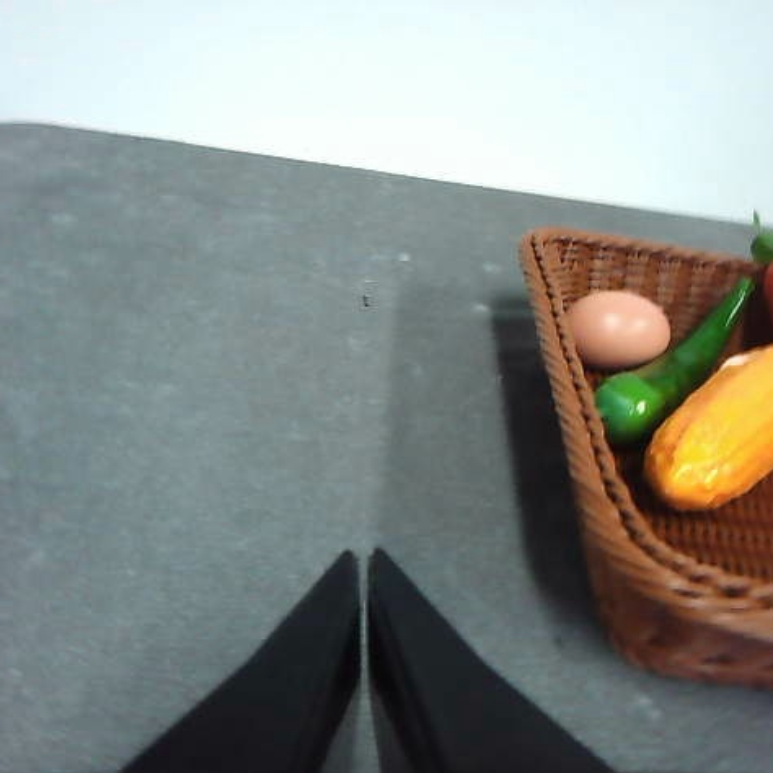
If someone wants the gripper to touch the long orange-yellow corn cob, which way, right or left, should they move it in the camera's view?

Right

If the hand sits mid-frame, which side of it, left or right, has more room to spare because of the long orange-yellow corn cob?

Left

